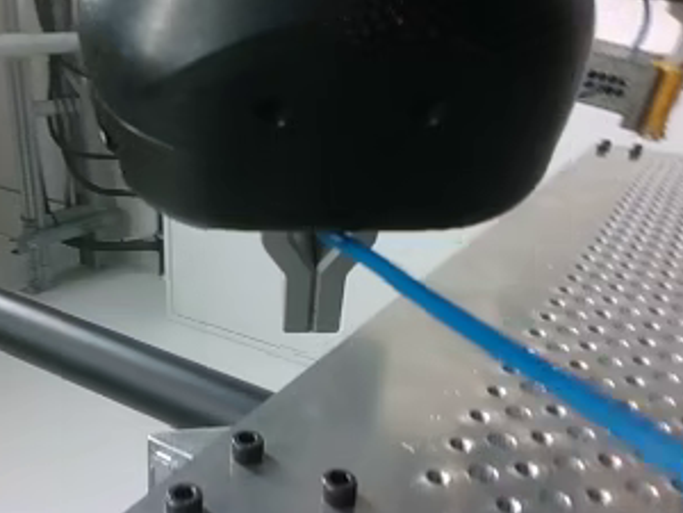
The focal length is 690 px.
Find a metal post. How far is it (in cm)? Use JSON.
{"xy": [158, 381], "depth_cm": 30.3}
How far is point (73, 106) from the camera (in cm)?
191.9
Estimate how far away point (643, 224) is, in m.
0.455
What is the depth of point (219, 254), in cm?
167.4
